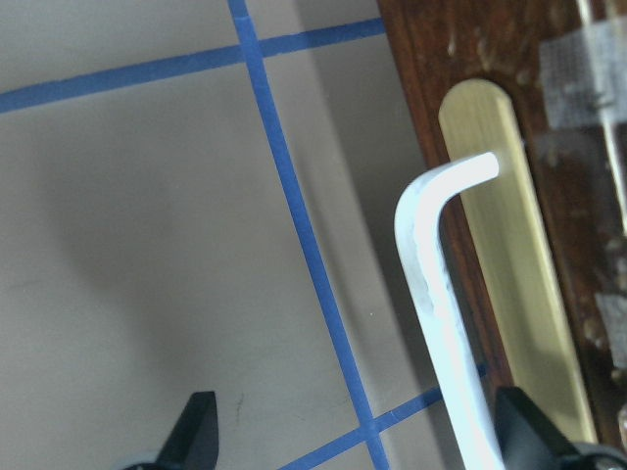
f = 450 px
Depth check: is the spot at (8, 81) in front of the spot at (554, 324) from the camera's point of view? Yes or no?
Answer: no
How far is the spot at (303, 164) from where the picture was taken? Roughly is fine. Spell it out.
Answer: eleven inches
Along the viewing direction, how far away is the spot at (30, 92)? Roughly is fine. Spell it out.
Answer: nine inches
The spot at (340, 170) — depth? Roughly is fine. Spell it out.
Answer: eleven inches
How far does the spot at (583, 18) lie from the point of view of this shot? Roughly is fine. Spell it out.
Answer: four inches
